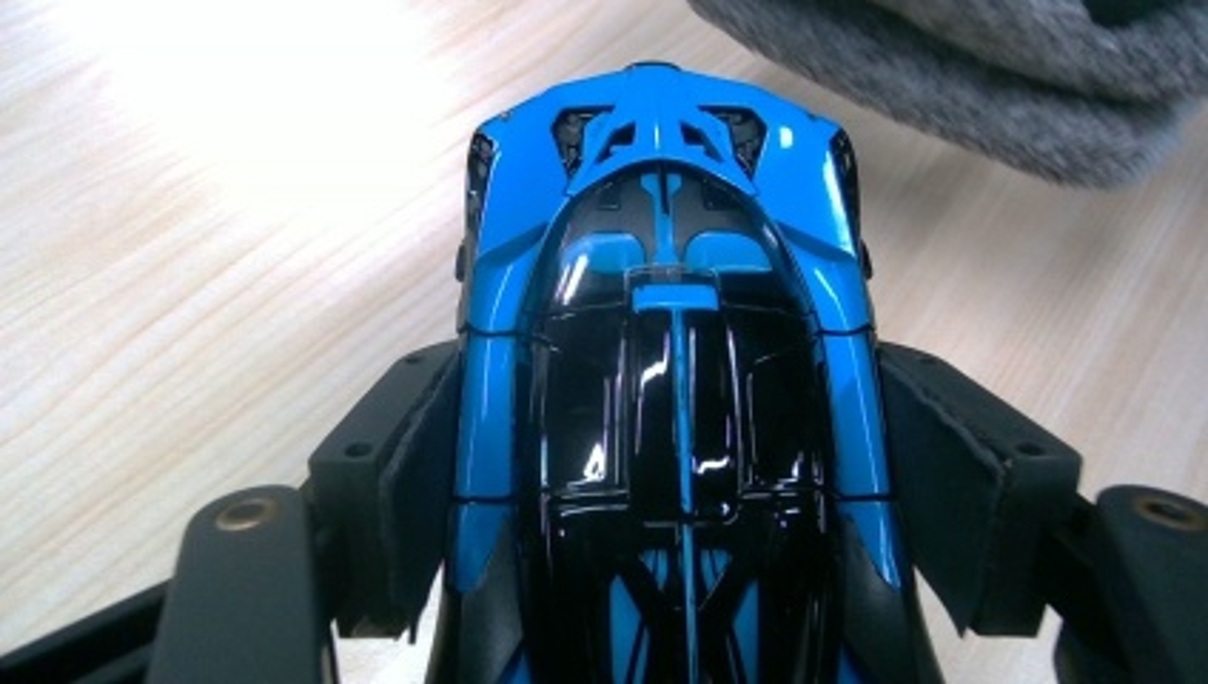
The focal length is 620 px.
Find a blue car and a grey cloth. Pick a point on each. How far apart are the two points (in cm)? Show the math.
Blue car: pixel (676, 551), depth ≈ 6.5 cm
Grey cloth: pixel (1055, 84), depth ≈ 15.4 cm
Difference in the image plane ≈ 13.7 cm
Depth difference = 15.4 - 6.5 = 8.9 cm
Distance = √(difference in the image plane² + depth difference²) = √(13.7² + 8.9²) = 16.3 cm
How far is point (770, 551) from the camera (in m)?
0.068
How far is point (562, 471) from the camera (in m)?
0.070
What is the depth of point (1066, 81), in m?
0.152
